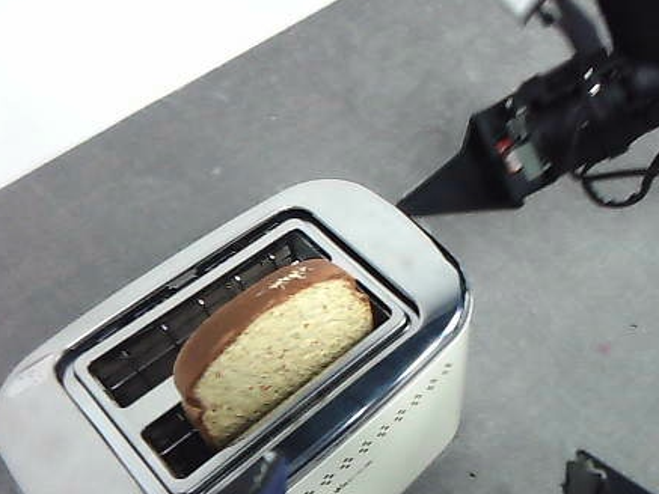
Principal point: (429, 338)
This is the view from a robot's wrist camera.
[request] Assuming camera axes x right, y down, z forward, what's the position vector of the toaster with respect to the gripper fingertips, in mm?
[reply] [-159, 32, 206]
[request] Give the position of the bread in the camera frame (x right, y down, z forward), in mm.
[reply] [-68, -8, 338]
